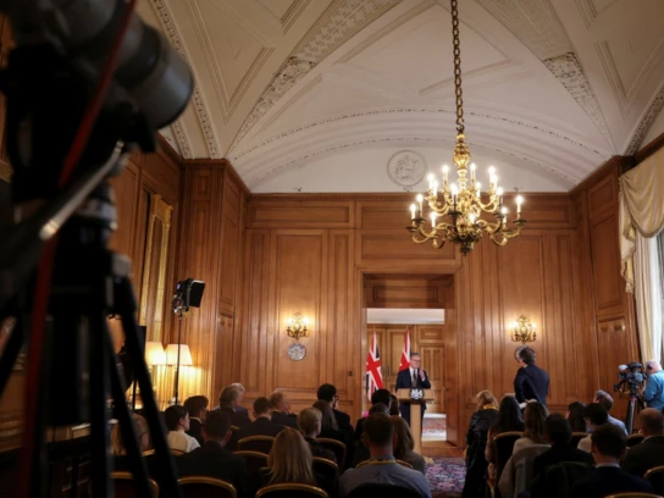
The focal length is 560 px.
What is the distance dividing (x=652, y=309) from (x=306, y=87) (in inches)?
210

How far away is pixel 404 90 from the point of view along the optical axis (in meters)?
8.15

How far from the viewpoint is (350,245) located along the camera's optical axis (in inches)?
382

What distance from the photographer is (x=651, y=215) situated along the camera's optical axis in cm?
711

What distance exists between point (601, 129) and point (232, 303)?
19.9 feet

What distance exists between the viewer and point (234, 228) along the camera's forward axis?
930 cm

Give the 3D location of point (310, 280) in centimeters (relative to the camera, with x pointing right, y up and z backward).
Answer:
(-37, -53, -964)

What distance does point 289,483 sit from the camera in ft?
8.42

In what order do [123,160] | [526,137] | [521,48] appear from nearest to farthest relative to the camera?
[123,160] < [521,48] < [526,137]

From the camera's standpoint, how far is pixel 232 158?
8615 mm

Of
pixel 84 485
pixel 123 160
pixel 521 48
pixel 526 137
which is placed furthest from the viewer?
pixel 526 137

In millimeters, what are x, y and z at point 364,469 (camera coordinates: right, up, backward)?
(163, -1117, -2865)

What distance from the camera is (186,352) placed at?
287 inches

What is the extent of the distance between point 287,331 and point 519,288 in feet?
12.9

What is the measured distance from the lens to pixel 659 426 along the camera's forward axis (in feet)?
11.4

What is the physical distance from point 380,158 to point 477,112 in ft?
6.52

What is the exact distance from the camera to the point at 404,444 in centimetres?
387

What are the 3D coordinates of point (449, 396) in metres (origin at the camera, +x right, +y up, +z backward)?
(2.01, -2.52, -9.70)

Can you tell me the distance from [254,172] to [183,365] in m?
3.50

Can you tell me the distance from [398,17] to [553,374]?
599 cm

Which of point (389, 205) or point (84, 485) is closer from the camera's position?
point (84, 485)

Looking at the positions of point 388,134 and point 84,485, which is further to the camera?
point 388,134

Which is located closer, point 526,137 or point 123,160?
point 123,160
